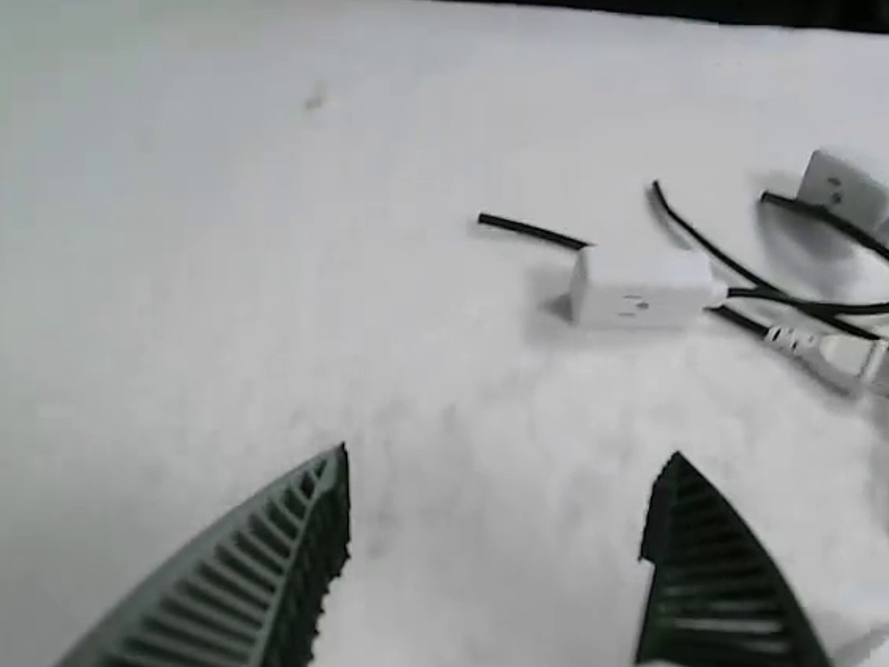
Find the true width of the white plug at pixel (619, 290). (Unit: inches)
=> Probably around 1 inch.
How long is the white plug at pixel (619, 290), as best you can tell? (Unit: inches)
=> Roughly 2 inches.
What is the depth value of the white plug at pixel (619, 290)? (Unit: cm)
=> Depth: 24 centimeters.
